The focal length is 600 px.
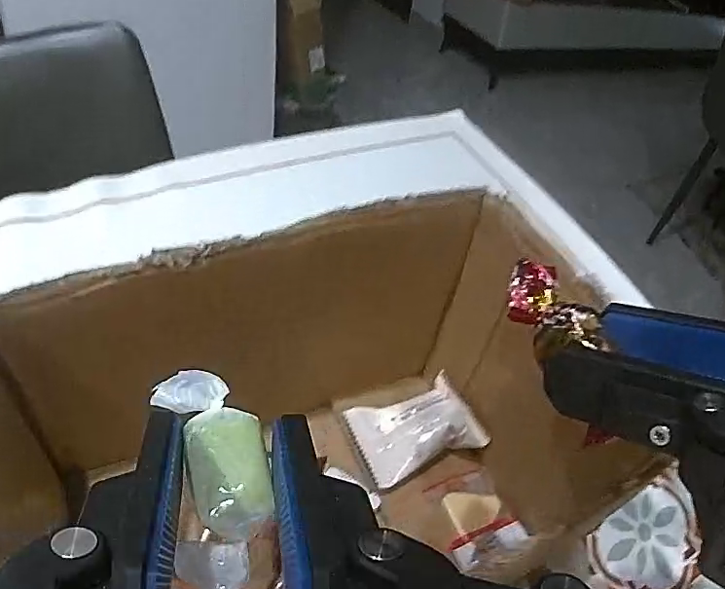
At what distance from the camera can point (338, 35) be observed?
8.081ft

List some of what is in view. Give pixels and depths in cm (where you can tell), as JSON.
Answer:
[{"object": "red-printed label", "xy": [488, 529], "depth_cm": 30.0}, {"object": "white flat sachet", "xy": [415, 427], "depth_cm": 31.7}, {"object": "white table", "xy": [332, 174], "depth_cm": 52.1}, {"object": "clear twisted wrapper", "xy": [225, 476]}, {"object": "open brown cardboard box", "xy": [235, 320], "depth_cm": 25.3}]

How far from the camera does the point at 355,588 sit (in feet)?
0.248

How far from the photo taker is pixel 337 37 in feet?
8.026

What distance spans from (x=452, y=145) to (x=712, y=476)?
51.7 centimetres

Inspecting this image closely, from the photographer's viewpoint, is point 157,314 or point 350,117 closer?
point 157,314

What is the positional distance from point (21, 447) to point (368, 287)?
0.556 ft

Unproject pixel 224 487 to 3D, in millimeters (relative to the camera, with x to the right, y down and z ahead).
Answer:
(-25, 37, 108)

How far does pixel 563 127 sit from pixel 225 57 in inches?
55.31

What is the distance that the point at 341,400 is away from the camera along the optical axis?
0.345 metres

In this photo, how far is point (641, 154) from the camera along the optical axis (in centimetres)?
212.2

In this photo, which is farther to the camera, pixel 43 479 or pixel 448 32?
pixel 448 32

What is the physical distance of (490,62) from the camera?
229.5cm

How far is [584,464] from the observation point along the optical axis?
0.254 m

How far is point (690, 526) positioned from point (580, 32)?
2.378 m

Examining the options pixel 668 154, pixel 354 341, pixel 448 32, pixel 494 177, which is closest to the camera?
pixel 354 341

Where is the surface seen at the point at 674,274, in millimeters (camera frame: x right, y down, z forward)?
(970, -55, 1660)

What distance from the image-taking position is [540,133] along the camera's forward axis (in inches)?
82.09
